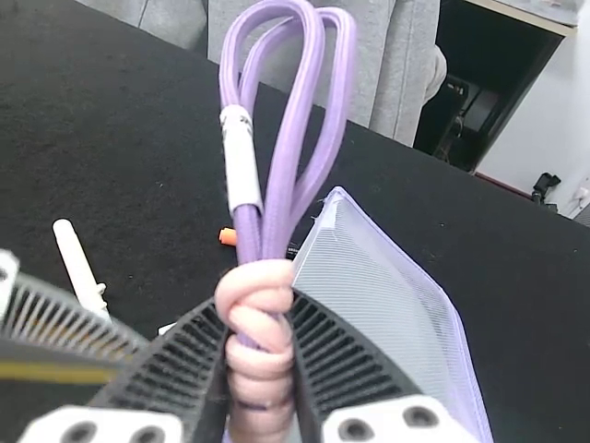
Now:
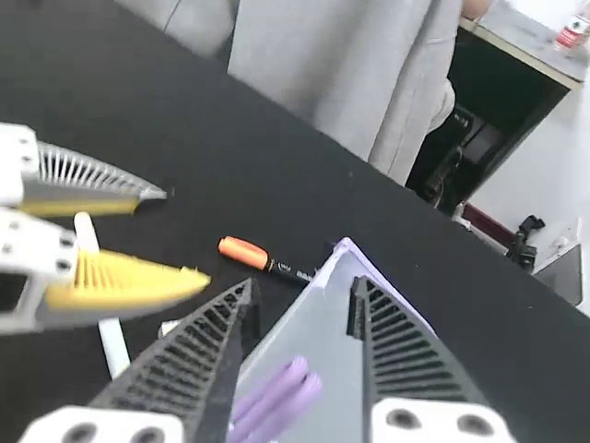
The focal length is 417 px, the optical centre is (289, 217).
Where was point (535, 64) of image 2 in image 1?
[522, 16]
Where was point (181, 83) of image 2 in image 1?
[156, 75]
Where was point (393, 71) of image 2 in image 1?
[380, 32]
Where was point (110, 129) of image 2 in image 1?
[84, 130]
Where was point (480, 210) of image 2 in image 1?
[491, 177]
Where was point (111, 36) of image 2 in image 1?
[76, 39]
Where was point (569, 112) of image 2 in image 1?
[566, 59]
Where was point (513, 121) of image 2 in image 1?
[510, 79]
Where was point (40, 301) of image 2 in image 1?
out of view
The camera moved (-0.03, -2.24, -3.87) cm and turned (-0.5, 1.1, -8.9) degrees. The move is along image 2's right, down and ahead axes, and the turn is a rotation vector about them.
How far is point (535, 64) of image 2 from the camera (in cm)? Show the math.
Match in image 1: (522, 16)
Lens distortion: small
Without the rotation = (522, 16) rotated by (0.5, -1.1, 8.9) degrees = (541, 51)
Shift in y = 51 - 64 = -13 px
Pixels from centre = 51 - 217 = -166 px
Depth = (focal length * move down - pixels from centre * move ahead) / shift = (417 * (-2.24) - (-166) * (-3.87)) / (-13) = (-934.08 - 642.42) / (-13) = -1576.5 / (-13) = 121.3 cm
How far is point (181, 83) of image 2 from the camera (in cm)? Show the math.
Match in image 1: (156, 75)
Lens distortion: small
Without the rotation = (156, 75) rotated by (0.5, -1.1, 8.9) degrees = (171, 50)
Shift in y = 50 - 83 = -33 px
Pixels from centre = 50 - 217 = -167 px
Depth = (focal length * move down - pixels from centre * move ahead) / shift = (417 * (-2.24) - (-167) * (-3.87)) / (-33) = (-934.08 - 646.29) / (-33) = -1580.37 / (-33) = 47.9 cm
